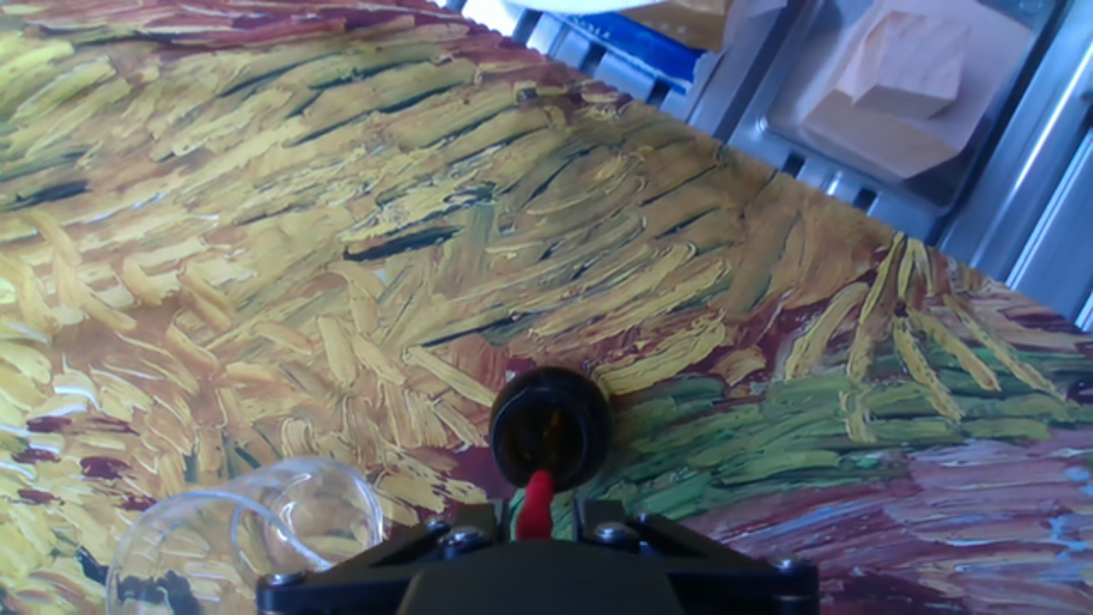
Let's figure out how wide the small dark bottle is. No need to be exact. Maybe 0.05 m.
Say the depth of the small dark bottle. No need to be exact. It's 0.31 m away.
